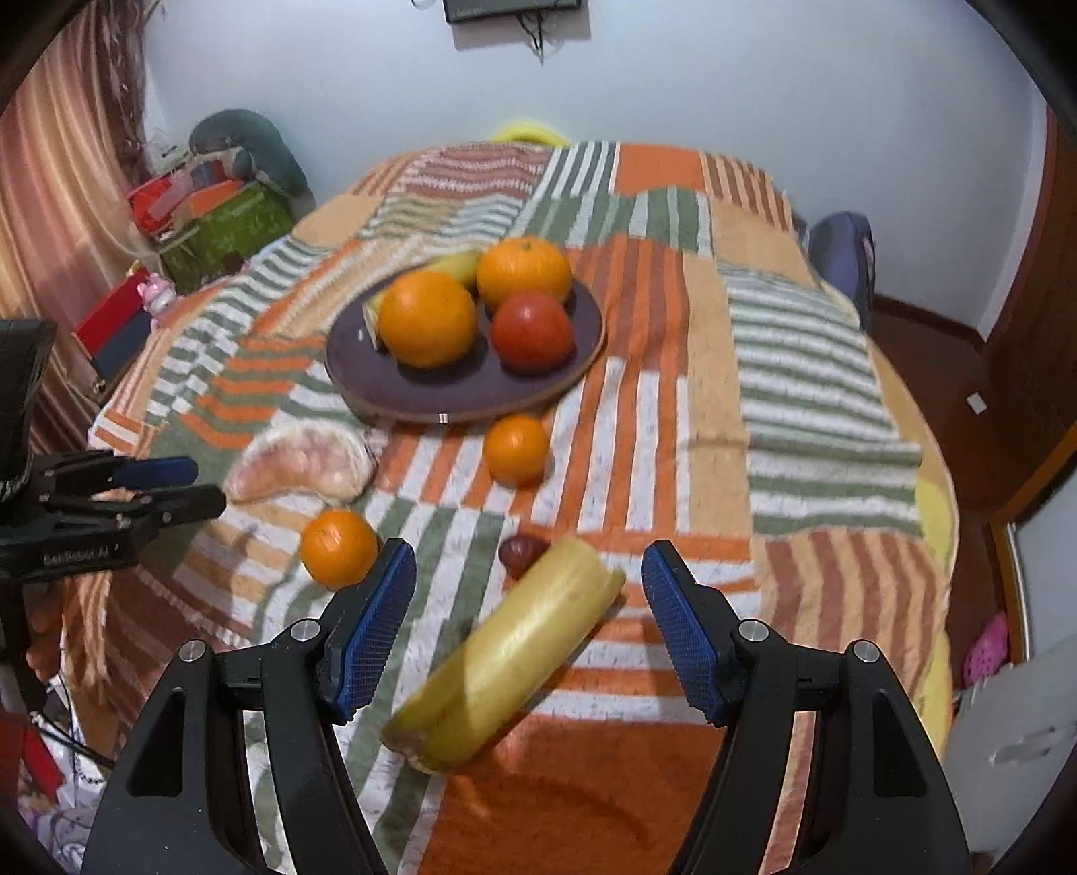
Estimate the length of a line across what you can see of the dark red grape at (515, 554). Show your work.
Real size ≈ 2.0 cm
Opposite edges: (504, 567), (535, 535)
Size in pixels = √((535 − 504)² + (567 − 535)²) = 45 px
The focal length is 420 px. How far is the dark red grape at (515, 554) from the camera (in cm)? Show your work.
Depth = focal length × real size ÷ size in pixels = 420 × 2.0 ÷ 45 = 18.7 cm
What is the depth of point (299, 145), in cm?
110.9
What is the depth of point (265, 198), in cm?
116.4
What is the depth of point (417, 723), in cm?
11.6
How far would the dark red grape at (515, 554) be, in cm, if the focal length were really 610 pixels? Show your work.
Depth = focal length × real size ÷ size in pixels = 610 × 2.0 ÷ 45 = 27.1 cm
